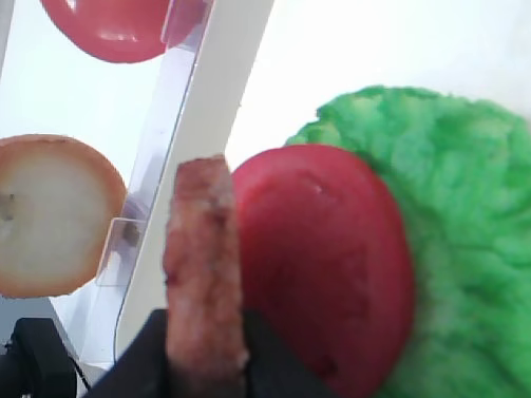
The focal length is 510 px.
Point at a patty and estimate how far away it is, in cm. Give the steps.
Position in the image: (200, 242)
Opposite edges: (167, 332), (243, 330)
Size in the image = sqrt((243 - 167)^2 + (332 - 330)^2) = 76 px
Actual size: about 1.4 cm
Depth = focal length * actual size / size in the image = 510 * 1.4 / 76 = 9.4 cm
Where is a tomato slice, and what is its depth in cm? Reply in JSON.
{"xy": [329, 275], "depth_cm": 14.2}
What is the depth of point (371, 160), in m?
0.15
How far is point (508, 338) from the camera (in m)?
0.11
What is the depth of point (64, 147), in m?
0.28
